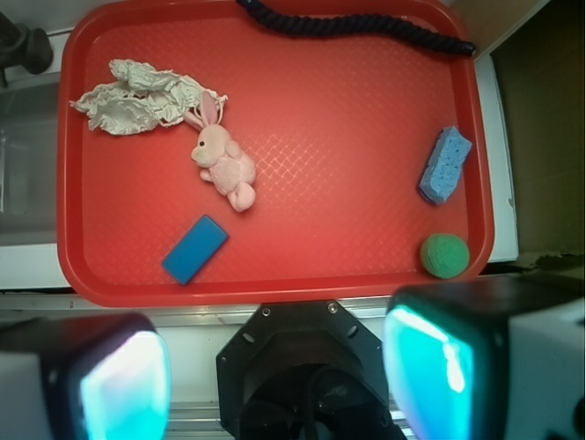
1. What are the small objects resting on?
A red plastic tray
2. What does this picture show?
A top-down view of several small objects, including a toy and some blocks, laid out in front of a gripper.
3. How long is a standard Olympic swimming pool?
50 metres
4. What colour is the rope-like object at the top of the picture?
Black or very dark
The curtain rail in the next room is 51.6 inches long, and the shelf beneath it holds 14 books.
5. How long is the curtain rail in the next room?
51.6 inches
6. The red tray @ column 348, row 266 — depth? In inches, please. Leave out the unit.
11.6
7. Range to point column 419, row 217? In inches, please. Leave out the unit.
11.8
